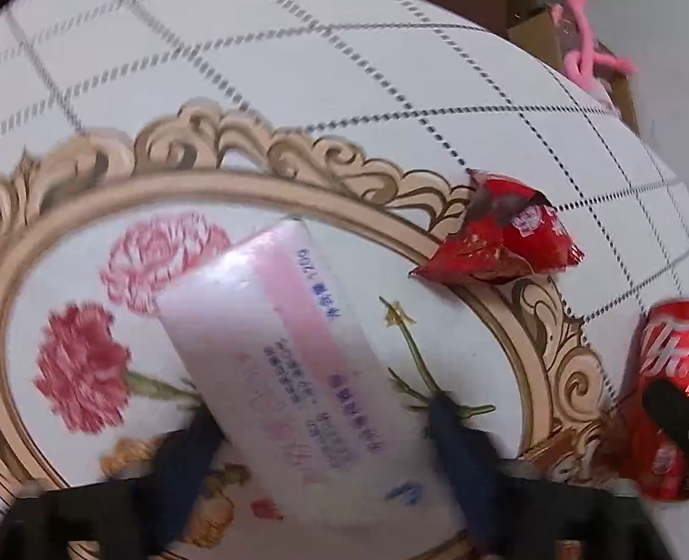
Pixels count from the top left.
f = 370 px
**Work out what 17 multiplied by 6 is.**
17 multiplied by 6 is 102.

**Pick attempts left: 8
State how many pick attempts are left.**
8 pick attempts

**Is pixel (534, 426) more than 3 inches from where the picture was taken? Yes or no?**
Yes.

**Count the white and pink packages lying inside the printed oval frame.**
There is one white and pink package.

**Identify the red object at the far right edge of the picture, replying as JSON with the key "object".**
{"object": "soda can"}

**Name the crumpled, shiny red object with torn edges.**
It is a crumpled wrapper.

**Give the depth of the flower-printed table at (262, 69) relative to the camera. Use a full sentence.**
The flower-printed table at (262, 69) appears at a camera distance of 5.4 inches.

